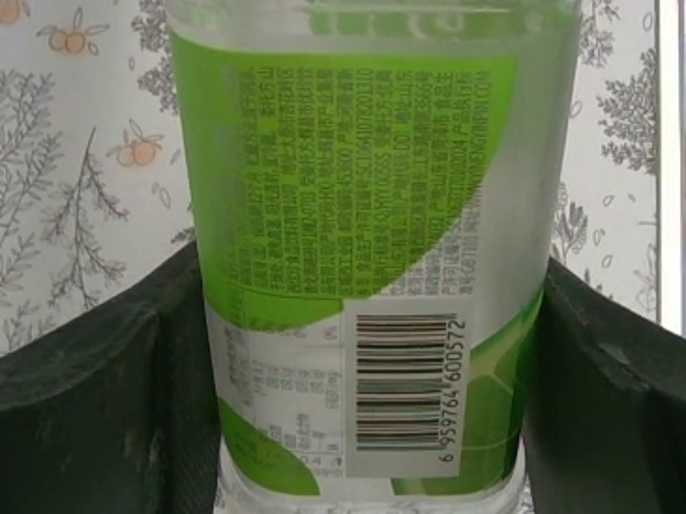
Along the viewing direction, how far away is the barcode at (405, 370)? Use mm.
approximately 100 millimetres
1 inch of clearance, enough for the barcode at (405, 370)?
yes
